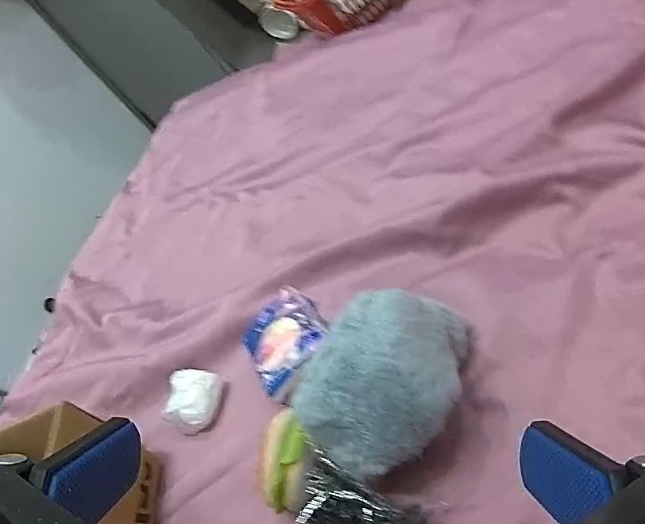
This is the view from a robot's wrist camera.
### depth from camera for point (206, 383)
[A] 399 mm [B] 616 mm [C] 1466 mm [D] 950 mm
[A]

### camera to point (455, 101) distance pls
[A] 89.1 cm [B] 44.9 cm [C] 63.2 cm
[B]

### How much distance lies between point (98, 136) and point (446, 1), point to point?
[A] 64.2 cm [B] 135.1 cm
[B]

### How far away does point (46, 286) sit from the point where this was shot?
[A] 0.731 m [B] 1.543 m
[B]

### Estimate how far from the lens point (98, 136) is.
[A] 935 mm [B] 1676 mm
[B]

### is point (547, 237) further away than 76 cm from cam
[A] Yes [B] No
[B]

